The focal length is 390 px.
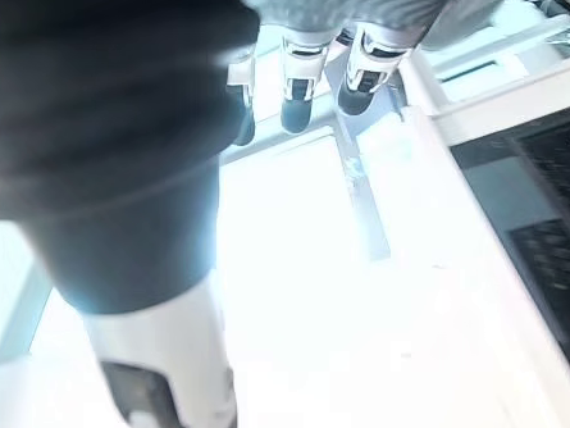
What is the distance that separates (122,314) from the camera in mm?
69

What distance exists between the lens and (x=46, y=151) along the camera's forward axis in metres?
0.06

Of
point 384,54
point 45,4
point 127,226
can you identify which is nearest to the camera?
point 45,4

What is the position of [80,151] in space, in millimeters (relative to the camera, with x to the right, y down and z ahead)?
(-33, -10, 59)

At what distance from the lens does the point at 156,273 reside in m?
0.07

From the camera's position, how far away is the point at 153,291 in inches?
2.73

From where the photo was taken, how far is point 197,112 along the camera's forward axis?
68mm

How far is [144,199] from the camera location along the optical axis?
0.07 m

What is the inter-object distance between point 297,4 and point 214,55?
0.180 feet

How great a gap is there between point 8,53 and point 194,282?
1.87 inches

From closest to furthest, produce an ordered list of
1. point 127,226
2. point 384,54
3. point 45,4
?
point 45,4
point 127,226
point 384,54

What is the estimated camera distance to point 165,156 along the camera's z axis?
0.07 m

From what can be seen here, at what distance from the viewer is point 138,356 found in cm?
6.9

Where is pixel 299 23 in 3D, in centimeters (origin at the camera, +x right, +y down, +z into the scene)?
(0.4, -5.8, 11.8)

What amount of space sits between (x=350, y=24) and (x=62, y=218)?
0.11 metres

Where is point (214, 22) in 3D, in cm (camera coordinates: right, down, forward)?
(-1.2, -3.2, 6.3)

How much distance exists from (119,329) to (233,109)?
47 mm

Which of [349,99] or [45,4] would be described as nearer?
[45,4]

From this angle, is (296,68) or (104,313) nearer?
(104,313)

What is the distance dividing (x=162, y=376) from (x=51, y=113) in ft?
0.16

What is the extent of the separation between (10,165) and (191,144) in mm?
29

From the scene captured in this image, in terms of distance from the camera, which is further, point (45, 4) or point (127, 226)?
point (127, 226)

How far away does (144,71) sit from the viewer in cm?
5.8
